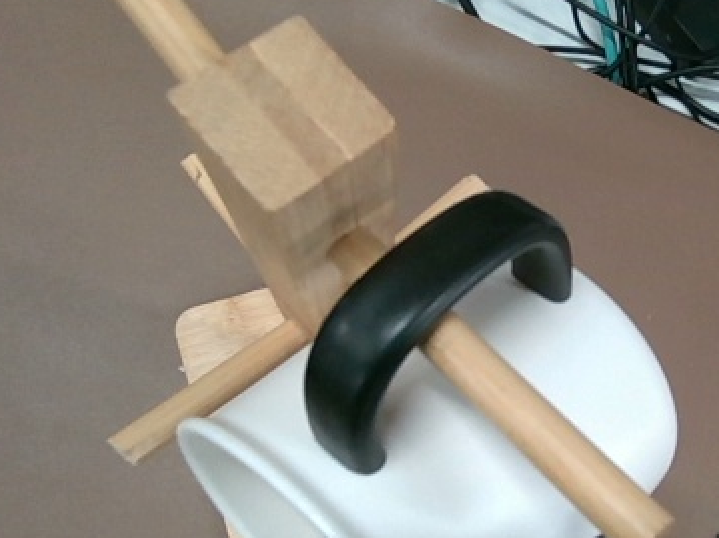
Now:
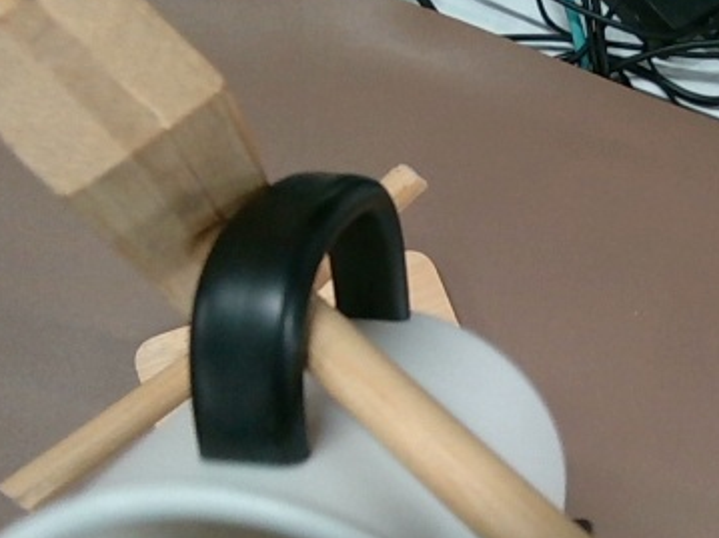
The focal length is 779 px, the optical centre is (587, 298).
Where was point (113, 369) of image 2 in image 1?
[154, 334]
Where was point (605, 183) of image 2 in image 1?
[628, 192]
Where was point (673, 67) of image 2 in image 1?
[699, 87]
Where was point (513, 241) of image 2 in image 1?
hidden
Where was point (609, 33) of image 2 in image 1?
[641, 50]
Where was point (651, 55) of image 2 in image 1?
[679, 74]
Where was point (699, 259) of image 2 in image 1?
[712, 270]
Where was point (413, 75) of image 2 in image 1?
[453, 77]
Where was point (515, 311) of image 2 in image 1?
hidden
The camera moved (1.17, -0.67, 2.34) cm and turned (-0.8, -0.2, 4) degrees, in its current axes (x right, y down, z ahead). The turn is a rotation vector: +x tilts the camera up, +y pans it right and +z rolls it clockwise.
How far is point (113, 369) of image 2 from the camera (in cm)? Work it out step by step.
Same point in image 1: (154, 334)
Lens distortion: small
With the camera's turn undone = (154, 334) rotated by (0.8, 0.2, -4) degrees = (161, 353)
Disparity in x = 161 - 113 = 48 px
Pixels from centre = 161 - 587 = -426 px
Depth = (focal length × move right - pixels from centre × move ahead) / disparity = (779 × 1.17 - (-426) × 2.34) / 48 = (911.43 - (-996.84)) / 48 = 1908.27 / 48 = 39.8 cm
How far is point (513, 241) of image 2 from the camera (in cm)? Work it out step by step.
Same point in image 1: hidden, so can't triangulate
Depth ≈ 46.8 cm
